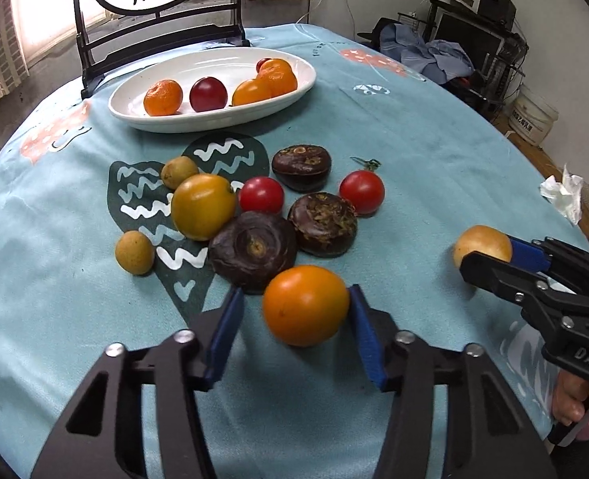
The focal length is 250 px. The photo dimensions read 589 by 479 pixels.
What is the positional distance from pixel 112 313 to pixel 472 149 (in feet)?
1.246

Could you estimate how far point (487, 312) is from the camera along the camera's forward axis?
0.406 ft

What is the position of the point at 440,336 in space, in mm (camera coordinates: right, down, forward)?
(85, 58, 118)

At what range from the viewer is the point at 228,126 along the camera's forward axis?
19.5 cm

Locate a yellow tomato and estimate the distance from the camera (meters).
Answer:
(203, 206), 0.123 meters

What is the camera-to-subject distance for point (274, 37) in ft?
1.440

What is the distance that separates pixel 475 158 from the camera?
21.5 centimetres

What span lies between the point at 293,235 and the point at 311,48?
443 mm

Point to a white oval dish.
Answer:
(214, 121)

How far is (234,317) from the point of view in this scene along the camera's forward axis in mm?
100

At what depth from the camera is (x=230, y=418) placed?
0.093 m

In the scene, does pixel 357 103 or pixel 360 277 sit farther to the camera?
pixel 357 103

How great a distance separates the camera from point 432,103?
280 mm

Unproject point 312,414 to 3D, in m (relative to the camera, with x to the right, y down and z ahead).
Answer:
(0.009, 0.085, 0.097)

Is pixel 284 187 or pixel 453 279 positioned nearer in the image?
pixel 453 279

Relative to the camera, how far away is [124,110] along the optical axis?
0.667ft

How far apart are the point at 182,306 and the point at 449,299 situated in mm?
159

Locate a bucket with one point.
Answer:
[534, 112]

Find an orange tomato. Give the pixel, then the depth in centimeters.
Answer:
[305,303], 9.8 centimeters

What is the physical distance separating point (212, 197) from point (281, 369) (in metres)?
0.095

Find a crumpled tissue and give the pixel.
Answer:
(564,193)

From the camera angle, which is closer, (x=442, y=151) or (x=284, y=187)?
(x=284, y=187)
